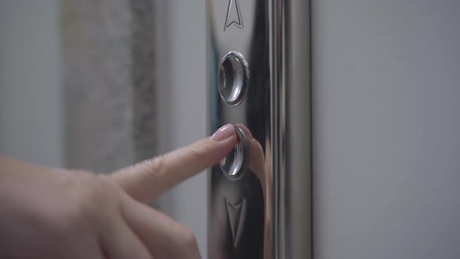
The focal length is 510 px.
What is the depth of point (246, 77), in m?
0.288
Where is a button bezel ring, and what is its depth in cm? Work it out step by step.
Pixel: (233, 78)
Endpoints: (231, 105), (234, 51)
Size in pixels = √((234 - 231)² + (105 - 51)²) = 54 px
Actual size ≈ 3.2 cm
Depth = focal length × actual size / size in pixels = 510 × 3.2 / 54 = 30.2 cm
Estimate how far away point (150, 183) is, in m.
0.288
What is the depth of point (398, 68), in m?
0.240
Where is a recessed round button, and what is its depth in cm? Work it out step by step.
Pixel: (237, 157)
Endpoints: (231, 179), (243, 131)
Size in pixels = √((243 - 231)² + (179 - 131)²) = 49 px
Actual size ≈ 2.8 cm
Depth = focal length × actual size / size in pixels = 510 × 2.8 / 49 = 29.1 cm
